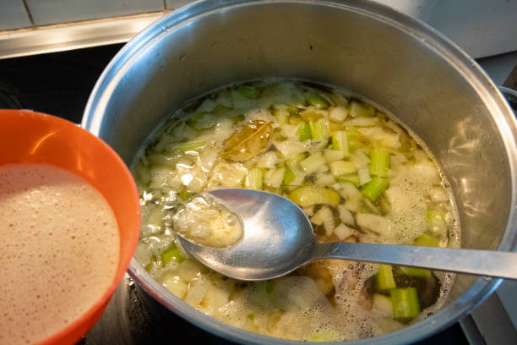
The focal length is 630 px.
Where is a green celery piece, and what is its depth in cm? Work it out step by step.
Pixel: (405, 303)
Endpoints: (402, 288), (407, 320)
Apparent size = √((407 - 402)² + (320 - 288)²) = 32 px
Actual size ≈ 2.1 cm
Distance = focal length · actual size / apparent size = 630 · 2.1 / 32 = 41.3 cm
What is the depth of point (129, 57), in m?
0.410
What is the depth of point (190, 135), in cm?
48.0
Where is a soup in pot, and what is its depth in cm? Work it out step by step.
Pixel: (315, 177)
Endpoints: (138, 159), (457, 245)
Apparent size = √((457 - 138)² + (245 - 159)²) = 330 px
Actual size ≈ 23.9 cm
Distance = focal length · actual size / apparent size = 630 · 23.9 / 330 = 45.6 cm
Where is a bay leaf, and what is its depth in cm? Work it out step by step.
Pixel: (247, 141)
Endpoints: (223, 157), (270, 125)
Apparent size = √((270 - 223)² + (157 - 125)²) = 57 px
Actual size ≈ 4.3 cm
Distance = focal length · actual size / apparent size = 630 · 4.3 / 57 = 47.5 cm
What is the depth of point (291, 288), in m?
0.409
